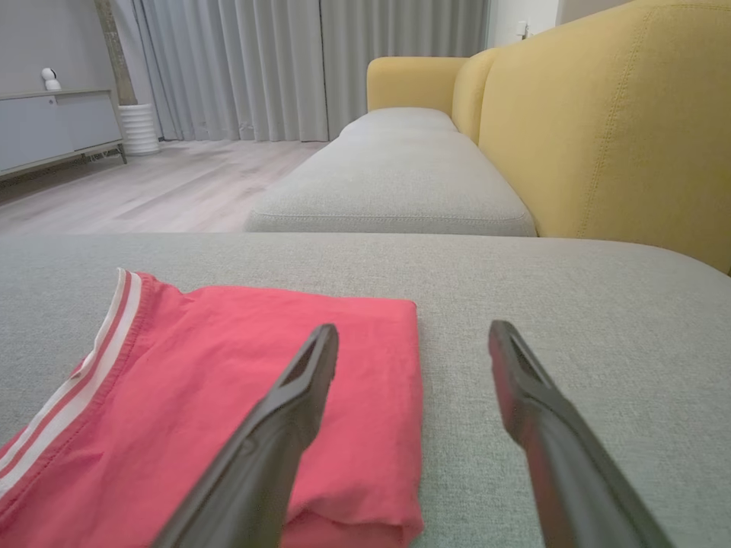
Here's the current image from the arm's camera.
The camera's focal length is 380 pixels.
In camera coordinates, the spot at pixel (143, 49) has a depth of 367 centimetres.
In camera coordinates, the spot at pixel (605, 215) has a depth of 57 centimetres.
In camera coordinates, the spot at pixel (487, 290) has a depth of 33 centimetres.
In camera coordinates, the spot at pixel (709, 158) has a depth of 50 centimetres.
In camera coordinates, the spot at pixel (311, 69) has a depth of 361 centimetres.
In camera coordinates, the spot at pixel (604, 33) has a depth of 55 centimetres.
